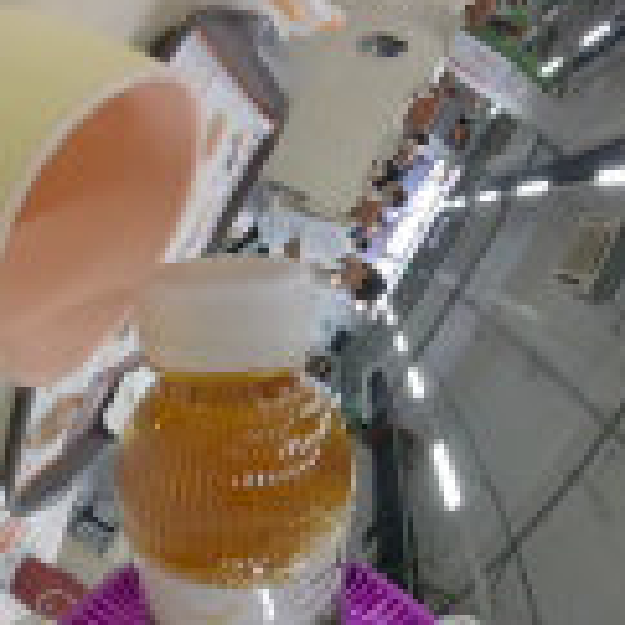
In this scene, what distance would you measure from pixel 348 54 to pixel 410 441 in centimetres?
692.6

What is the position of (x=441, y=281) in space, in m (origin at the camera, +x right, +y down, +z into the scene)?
(2.291, -0.598, 7.794)

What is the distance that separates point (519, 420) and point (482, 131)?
482.5 centimetres

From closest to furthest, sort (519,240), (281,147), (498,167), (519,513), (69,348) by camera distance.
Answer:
(69,348) < (281,147) < (519,513) < (519,240) < (498,167)

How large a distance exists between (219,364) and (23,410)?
0.244m

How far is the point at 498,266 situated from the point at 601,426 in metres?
3.604

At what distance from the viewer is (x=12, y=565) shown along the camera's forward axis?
0.352 metres

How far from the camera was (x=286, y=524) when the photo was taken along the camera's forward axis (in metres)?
0.079

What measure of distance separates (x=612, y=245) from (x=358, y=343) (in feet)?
16.441

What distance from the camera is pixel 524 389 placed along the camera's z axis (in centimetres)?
500.4

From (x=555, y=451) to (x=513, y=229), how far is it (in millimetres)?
3891

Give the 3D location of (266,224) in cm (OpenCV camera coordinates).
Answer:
(-25.6, -51.2, 257.3)

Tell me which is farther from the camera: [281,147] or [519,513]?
[519,513]

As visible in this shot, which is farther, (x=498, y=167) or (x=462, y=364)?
(x=498, y=167)

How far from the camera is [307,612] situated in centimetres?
8.9

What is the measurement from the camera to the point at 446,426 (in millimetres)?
6123

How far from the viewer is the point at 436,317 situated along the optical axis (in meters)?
7.845

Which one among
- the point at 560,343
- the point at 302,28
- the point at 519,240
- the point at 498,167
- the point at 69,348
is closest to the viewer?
the point at 69,348

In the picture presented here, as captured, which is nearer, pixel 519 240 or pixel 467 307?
pixel 519 240

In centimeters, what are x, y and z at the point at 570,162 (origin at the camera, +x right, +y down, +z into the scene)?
(360.1, -219.2, 519.3)

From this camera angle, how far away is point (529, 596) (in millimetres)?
3132

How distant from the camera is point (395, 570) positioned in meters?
4.262

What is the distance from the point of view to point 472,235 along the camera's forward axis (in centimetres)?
752.2
